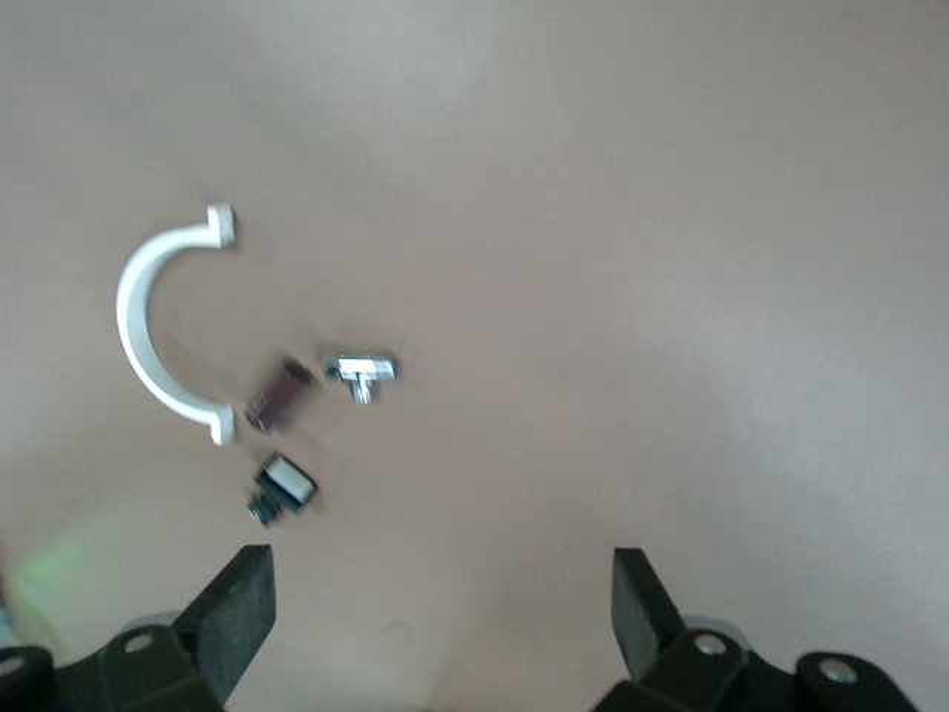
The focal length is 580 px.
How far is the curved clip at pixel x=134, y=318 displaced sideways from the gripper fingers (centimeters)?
Laterally, the curved clip at pixel x=134, y=318 lies away from the gripper tips by 28.5 centimeters to the left.
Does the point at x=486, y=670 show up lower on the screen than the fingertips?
Yes.
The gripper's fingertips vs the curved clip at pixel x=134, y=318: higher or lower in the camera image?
The gripper's fingertips are lower in the camera image.
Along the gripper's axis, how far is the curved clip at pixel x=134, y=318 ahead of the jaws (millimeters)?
The axial distance from the jaws to the curved clip at pixel x=134, y=318 is 330 millimeters.
